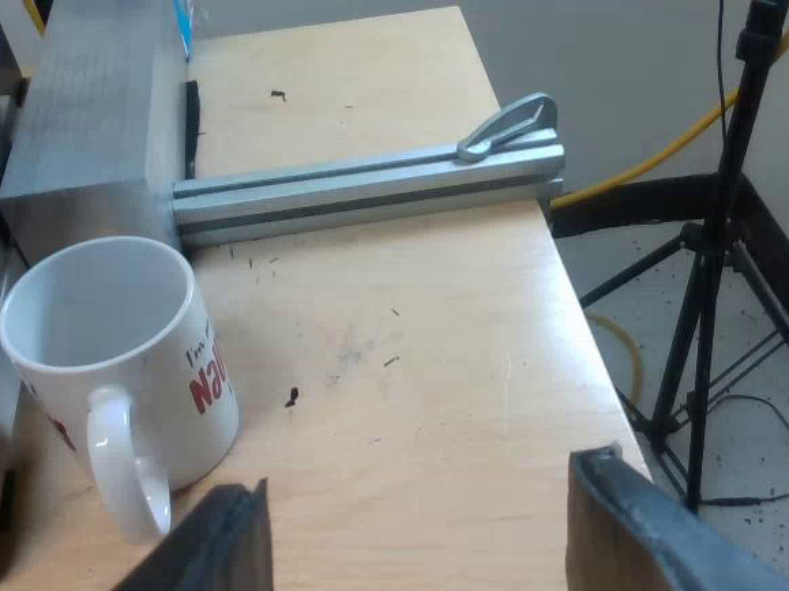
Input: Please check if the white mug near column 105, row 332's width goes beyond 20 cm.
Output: no
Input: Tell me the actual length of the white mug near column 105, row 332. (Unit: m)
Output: 0.12 m
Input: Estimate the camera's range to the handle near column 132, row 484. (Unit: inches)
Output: 13 in
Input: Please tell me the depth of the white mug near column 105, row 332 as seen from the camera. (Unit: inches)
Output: 16 in
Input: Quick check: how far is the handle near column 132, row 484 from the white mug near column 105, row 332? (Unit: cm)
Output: 11 cm
